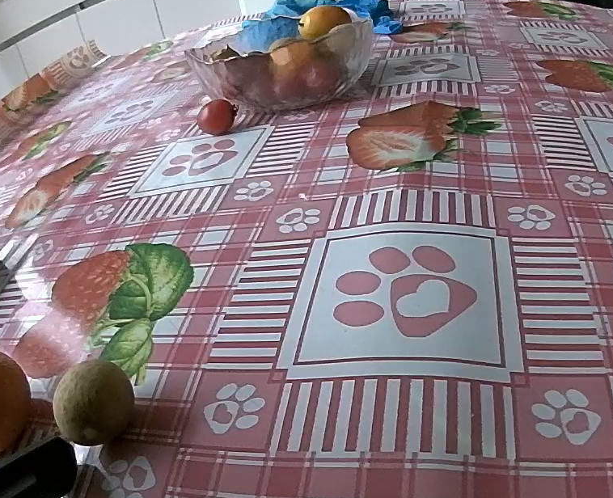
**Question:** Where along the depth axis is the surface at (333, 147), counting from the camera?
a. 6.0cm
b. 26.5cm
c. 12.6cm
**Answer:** b

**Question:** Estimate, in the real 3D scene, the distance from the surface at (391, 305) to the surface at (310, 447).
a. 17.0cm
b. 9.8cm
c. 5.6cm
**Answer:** c

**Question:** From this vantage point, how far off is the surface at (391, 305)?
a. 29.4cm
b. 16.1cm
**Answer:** b

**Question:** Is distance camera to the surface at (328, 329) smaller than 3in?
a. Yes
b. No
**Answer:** b

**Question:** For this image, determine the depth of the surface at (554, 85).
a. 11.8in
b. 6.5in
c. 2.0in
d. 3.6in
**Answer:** a

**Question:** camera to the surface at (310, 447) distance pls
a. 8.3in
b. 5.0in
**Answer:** b

